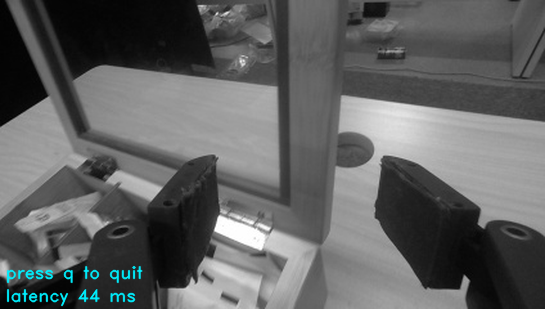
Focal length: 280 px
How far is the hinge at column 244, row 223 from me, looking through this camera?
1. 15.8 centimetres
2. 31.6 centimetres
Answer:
1
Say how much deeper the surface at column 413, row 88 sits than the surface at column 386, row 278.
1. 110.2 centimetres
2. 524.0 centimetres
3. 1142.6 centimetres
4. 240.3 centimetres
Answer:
1
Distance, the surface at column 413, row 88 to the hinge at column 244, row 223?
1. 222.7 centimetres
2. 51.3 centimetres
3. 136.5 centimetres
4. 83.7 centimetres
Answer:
3
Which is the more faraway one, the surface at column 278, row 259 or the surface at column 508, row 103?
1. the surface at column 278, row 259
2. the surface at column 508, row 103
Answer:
2
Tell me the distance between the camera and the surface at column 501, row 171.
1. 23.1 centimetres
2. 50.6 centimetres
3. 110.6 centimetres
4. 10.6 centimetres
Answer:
1
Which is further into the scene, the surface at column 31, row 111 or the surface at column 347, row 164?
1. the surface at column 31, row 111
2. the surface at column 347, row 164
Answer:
1
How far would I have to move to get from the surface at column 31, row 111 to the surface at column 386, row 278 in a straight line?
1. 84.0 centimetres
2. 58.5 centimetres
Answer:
2
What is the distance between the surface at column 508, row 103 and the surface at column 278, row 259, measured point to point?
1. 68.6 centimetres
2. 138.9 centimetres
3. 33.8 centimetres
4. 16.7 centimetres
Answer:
2
